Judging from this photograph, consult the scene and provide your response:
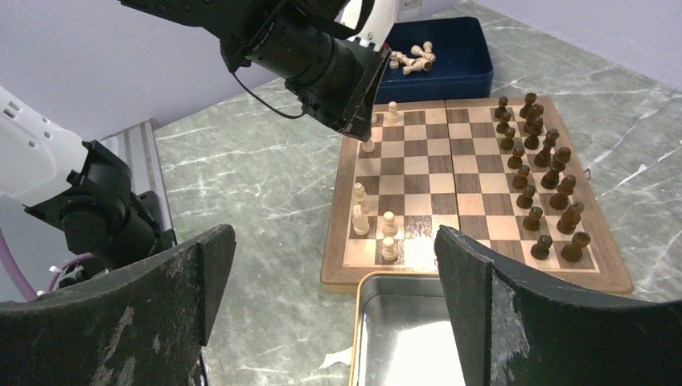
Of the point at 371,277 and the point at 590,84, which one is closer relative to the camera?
the point at 371,277

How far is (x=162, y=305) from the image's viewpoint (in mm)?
94

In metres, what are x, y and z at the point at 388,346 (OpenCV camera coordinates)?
(0.039, 0.145, 0.324)

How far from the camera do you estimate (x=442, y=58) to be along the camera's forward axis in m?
0.62

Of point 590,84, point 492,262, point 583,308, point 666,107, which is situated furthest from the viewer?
point 590,84

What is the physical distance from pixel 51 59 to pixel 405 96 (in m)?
0.53

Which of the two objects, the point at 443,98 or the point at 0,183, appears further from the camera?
the point at 443,98

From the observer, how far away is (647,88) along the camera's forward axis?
498 mm

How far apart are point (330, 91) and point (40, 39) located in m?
0.47

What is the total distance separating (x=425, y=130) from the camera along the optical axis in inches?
18.64

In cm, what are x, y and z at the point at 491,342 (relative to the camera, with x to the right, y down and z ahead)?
(3.8, 4.0, 9.2)

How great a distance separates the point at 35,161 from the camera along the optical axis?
0.29 metres

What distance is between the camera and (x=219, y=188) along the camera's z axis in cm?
50.0

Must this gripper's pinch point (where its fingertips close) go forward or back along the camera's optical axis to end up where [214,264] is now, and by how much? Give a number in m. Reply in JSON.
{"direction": "back", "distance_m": 0.021}

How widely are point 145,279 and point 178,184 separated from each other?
1.562 feet

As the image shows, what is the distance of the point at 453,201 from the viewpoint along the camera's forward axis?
0.39 m

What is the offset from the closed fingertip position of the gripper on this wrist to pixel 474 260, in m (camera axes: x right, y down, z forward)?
(0.043, 0.002, -0.047)

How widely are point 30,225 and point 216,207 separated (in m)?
0.29

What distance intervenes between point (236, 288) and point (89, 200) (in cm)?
16.9

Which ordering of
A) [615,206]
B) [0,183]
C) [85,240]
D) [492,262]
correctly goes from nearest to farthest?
1. [492,262]
2. [0,183]
3. [85,240]
4. [615,206]

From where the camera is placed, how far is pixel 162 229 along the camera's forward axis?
1.509ft

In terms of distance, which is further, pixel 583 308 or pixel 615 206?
pixel 615 206

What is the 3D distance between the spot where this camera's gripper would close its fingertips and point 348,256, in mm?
225

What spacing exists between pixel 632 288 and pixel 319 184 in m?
0.35

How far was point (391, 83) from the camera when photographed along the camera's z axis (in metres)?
0.50

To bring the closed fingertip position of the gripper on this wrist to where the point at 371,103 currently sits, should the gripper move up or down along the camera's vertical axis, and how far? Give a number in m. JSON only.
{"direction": "up", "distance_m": 0.117}

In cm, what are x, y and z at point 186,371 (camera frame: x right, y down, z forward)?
(-5.0, 5.6, 10.7)
